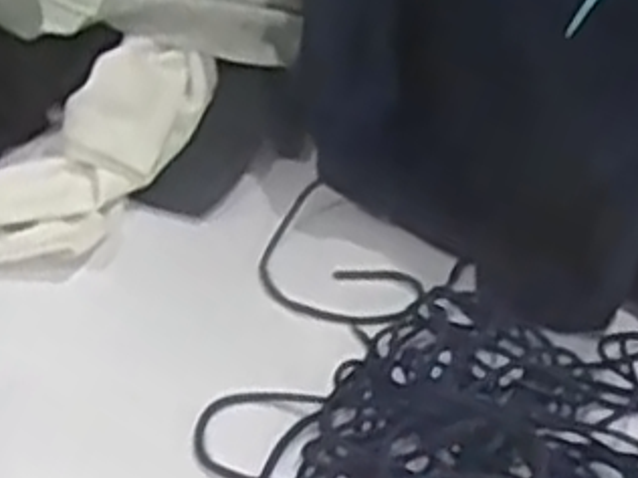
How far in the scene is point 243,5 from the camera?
2.951 feet

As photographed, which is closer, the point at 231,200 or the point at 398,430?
the point at 398,430

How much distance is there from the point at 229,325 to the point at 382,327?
3.66 inches

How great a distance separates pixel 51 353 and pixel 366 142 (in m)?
0.251

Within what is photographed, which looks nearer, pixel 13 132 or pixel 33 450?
pixel 33 450

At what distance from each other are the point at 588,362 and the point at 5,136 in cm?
42.3

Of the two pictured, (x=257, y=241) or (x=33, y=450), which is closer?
(x=33, y=450)

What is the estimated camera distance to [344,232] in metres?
0.817

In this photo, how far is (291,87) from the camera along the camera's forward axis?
2.908ft

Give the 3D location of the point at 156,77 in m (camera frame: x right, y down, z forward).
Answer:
(-0.109, -0.109, 0.843)

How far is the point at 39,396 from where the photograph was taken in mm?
700

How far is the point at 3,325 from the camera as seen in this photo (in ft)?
2.428

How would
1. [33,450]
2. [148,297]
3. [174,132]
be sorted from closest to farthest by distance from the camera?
[33,450], [148,297], [174,132]

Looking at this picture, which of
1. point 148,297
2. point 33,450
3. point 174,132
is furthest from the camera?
point 174,132

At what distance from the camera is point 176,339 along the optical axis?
748 mm

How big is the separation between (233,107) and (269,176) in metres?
0.055

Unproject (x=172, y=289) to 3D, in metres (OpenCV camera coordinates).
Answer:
(-0.090, 0.031, 0.774)

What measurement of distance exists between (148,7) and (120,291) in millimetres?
214

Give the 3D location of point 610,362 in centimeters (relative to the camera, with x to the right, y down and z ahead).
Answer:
(17.5, 7.4, 73.6)

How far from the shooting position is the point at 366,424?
678mm

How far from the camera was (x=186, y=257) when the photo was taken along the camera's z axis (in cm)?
79.8

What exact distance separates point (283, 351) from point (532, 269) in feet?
0.645

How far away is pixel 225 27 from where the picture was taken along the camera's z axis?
89.1cm
